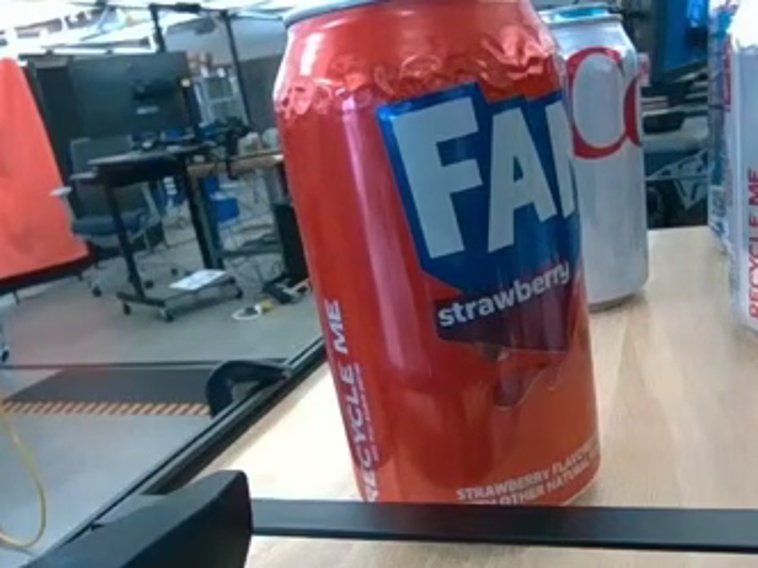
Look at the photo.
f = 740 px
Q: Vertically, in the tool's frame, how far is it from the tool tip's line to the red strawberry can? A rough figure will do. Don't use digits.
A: Up by two inches.
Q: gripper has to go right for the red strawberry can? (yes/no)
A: No.
